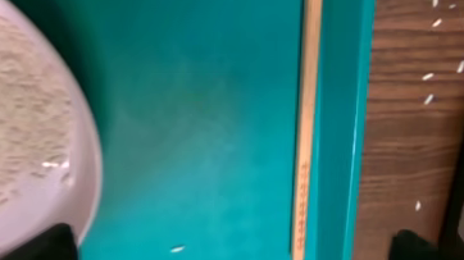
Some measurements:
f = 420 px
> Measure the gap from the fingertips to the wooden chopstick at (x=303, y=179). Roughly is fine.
The wooden chopstick at (x=303, y=179) lies roughly 13 centimetres from the fingertips.
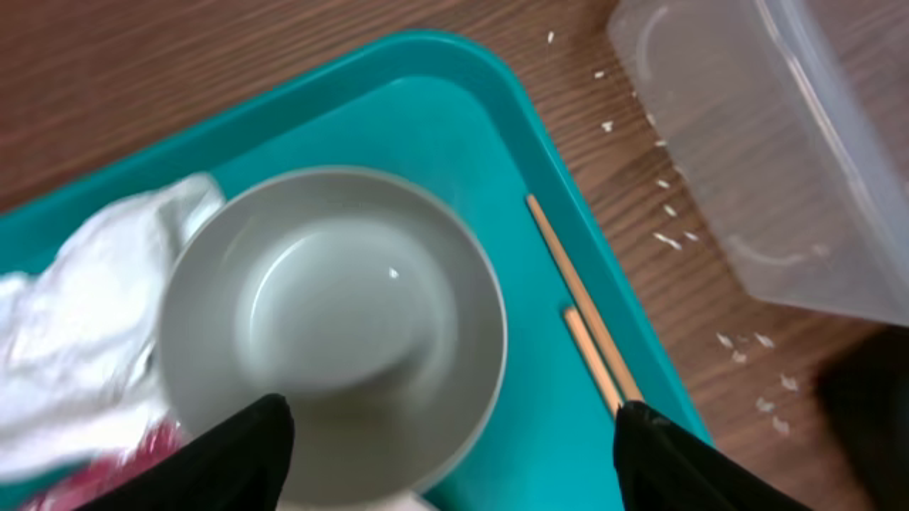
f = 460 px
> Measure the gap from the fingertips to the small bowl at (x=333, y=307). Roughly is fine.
The small bowl at (x=333, y=307) lies roughly 12 centimetres from the fingertips.
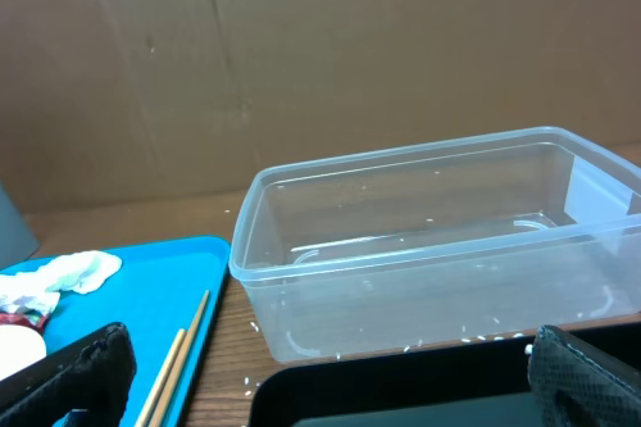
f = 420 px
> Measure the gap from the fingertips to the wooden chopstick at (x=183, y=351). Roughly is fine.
The wooden chopstick at (x=183, y=351) lies roughly 29 centimetres from the fingertips.
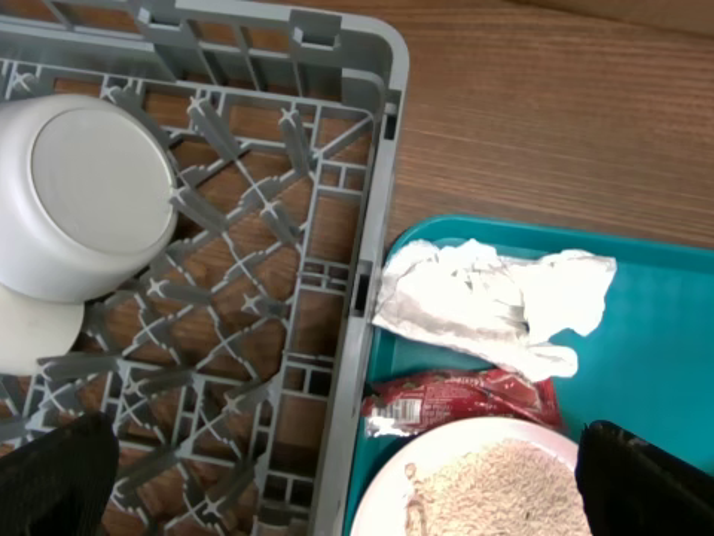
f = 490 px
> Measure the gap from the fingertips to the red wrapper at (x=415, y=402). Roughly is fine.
The red wrapper at (x=415, y=402) lies roughly 23 centimetres from the fingertips.
